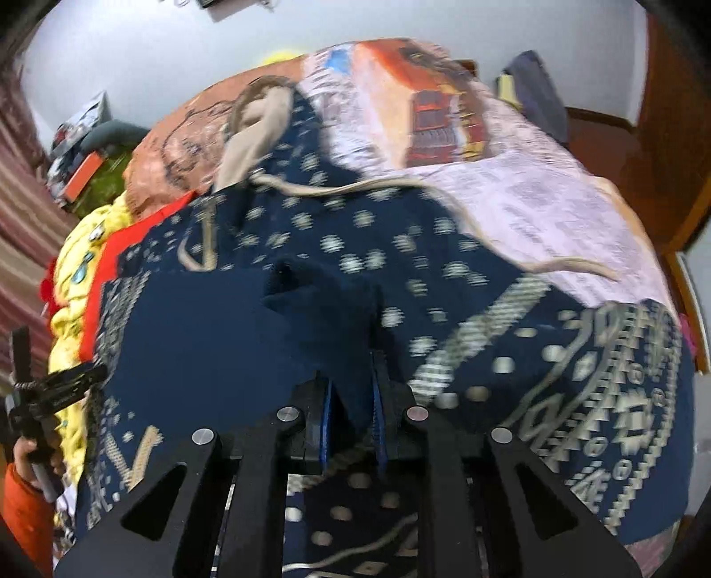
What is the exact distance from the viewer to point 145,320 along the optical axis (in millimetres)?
200

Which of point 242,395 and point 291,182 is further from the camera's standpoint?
point 291,182

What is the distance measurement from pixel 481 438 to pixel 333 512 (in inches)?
3.07

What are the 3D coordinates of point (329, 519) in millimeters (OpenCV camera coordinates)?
(-8, 102, 94)

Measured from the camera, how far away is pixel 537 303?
11.5 cm

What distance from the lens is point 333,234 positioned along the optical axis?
17.1 cm

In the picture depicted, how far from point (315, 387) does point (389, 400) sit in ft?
0.086

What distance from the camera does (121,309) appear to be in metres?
0.240

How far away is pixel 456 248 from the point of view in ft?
0.447

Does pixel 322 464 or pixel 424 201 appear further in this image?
pixel 424 201

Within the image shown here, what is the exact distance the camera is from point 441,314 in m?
0.128

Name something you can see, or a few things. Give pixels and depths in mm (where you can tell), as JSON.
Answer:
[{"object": "printed bedspread", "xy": [510, 187], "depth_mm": 173}, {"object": "hoodie", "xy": [400, 276], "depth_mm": 145}, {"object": "striped curtain", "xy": [22, 222]}, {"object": "drawstring", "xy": [568, 265], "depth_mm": 125}]

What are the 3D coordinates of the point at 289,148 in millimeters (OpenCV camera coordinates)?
(-50, -127, 211)

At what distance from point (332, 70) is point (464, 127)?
0.238 m

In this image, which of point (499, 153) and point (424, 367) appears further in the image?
point (499, 153)

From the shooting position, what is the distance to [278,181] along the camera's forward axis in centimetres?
18.6

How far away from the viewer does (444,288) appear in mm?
132

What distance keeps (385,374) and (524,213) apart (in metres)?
0.152
